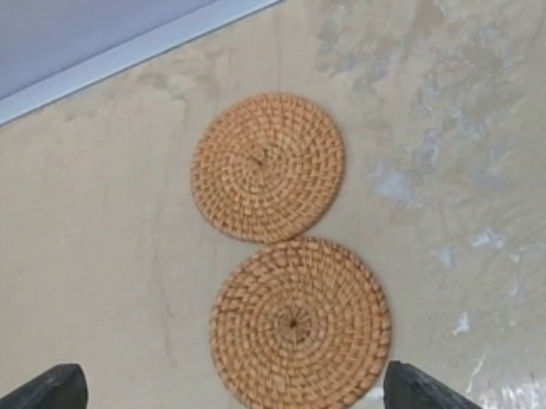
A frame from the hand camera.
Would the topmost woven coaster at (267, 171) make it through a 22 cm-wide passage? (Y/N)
Y
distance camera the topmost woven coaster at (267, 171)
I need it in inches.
16.2 in
